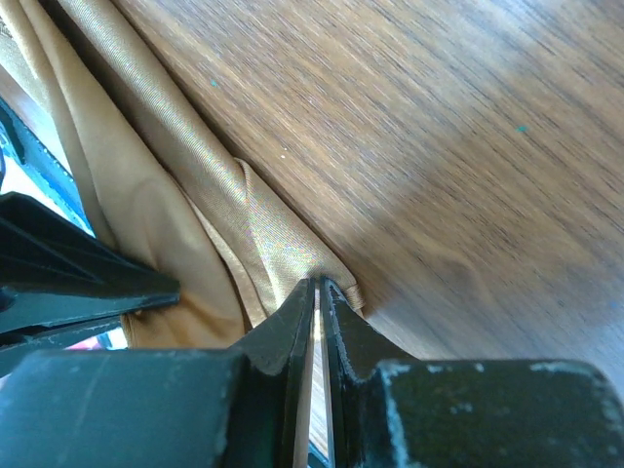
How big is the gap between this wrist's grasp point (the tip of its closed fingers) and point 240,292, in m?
0.055

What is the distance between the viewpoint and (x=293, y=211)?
0.475 ft

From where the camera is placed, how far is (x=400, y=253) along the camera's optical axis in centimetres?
12.0

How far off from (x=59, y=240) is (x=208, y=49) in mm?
107

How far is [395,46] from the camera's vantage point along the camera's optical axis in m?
0.084

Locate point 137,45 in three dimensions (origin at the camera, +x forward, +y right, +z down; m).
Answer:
(0.143, -0.068, -0.073)

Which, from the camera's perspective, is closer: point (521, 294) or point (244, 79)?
point (521, 294)

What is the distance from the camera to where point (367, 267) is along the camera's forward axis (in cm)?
13.5

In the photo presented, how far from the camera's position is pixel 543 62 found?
6.8 cm

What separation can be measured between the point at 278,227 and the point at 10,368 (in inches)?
4.18

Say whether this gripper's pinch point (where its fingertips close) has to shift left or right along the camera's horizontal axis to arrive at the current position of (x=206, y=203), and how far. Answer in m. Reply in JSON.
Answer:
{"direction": "left", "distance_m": 0.048}

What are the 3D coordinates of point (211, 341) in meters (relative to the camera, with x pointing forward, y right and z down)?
(0.185, -0.052, 0.049)

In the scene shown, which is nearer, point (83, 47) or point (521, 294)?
point (521, 294)

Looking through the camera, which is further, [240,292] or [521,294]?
[240,292]

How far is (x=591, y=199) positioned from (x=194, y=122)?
0.127 meters

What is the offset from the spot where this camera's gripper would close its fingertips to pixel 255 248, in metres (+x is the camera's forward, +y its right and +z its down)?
(0.013, -0.026, -0.014)

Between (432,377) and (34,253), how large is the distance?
0.166 meters

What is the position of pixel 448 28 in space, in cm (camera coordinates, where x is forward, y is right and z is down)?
(7.5, 2.5, -4.2)

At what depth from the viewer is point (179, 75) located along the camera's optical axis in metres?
0.145

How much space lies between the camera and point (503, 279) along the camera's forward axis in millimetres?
100

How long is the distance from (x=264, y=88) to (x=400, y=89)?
4.8 cm

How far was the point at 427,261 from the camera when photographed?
0.114 meters

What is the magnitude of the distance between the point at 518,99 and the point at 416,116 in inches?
0.89

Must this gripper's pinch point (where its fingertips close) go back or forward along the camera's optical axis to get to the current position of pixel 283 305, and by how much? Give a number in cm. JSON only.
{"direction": "back", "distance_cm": 3.7}

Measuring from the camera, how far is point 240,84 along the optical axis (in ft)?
0.410

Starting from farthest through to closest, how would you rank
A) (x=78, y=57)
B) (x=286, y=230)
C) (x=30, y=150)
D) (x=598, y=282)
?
(x=30, y=150) → (x=78, y=57) → (x=286, y=230) → (x=598, y=282)

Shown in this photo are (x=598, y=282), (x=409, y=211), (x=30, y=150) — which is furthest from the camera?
(x=30, y=150)
